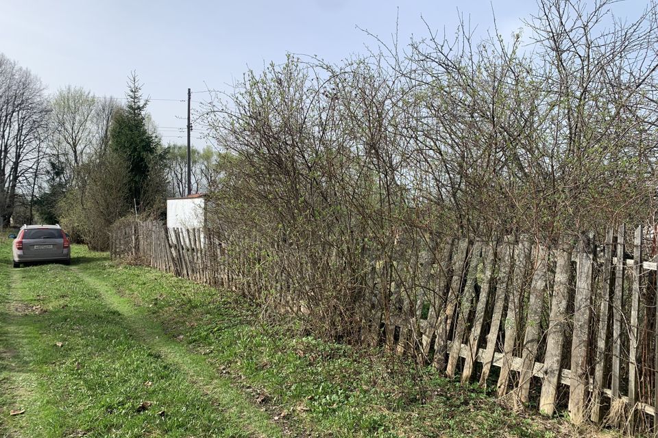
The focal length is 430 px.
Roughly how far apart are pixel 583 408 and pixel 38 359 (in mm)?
5845

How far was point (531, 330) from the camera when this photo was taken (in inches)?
152

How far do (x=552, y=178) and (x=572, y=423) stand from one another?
7.03 feet

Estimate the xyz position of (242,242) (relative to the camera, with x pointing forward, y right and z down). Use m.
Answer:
(7.02, -1.40, 0.38)

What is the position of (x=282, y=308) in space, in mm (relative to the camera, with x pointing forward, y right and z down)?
(6332, -689, 1313)

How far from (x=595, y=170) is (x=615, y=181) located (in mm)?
282

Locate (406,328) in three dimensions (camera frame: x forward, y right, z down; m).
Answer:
(4.80, 0.86, 1.22)

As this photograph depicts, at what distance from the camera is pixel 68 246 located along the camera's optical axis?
592 inches

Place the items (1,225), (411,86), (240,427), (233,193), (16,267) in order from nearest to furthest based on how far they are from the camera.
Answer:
(240,427), (411,86), (233,193), (16,267), (1,225)

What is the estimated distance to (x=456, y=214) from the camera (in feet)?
14.8

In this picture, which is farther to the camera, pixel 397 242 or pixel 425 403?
pixel 397 242

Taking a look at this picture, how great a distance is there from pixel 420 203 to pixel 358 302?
148 centimetres

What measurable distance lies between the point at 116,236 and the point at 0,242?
462 inches

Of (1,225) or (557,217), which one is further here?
(1,225)

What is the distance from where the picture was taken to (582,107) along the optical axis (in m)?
4.07

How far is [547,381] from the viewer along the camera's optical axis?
12.2ft

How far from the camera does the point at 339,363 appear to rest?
4887 millimetres

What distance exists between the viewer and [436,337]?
4.60 metres

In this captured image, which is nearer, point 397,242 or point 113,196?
point 397,242

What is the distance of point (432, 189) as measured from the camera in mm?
4555

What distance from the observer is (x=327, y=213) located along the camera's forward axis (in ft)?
16.9

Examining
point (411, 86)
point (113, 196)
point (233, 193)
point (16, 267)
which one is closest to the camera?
point (411, 86)

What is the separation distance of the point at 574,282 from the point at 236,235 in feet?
17.1
